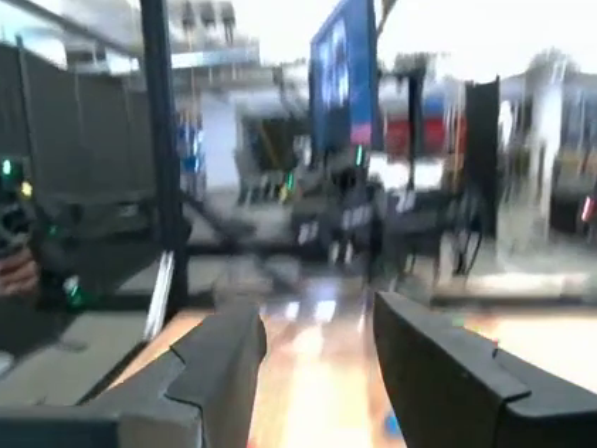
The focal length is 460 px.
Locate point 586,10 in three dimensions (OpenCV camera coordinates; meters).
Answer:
(2.080, -1.544, 3.442)

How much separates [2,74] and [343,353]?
1.874m

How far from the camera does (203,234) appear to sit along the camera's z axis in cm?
87.8

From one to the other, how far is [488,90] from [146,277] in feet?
6.827

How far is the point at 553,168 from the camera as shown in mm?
4085

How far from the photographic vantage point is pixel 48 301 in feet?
2.799

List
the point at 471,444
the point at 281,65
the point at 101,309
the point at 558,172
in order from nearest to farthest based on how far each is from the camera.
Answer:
1. the point at 471,444
2. the point at 101,309
3. the point at 281,65
4. the point at 558,172

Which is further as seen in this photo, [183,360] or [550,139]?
[550,139]

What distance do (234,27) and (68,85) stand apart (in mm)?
1784

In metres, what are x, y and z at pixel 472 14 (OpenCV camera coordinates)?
(1.264, -1.518, 3.428)

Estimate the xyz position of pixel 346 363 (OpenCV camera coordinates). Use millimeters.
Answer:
(63, 184, 608)

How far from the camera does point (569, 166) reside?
403.3 cm

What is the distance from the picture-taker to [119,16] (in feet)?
11.033

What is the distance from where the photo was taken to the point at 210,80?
3.854 m

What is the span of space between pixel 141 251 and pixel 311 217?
0.394m

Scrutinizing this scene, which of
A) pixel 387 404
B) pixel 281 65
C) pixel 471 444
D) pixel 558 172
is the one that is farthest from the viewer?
pixel 558 172

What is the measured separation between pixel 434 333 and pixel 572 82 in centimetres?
458.5

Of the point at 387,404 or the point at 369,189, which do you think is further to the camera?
the point at 369,189

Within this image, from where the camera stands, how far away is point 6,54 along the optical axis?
1.831 metres

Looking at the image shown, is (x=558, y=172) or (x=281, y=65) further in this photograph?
(x=558, y=172)

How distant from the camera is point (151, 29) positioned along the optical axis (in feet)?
2.479

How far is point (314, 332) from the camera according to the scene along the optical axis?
0.705 metres

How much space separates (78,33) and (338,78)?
2.835 meters
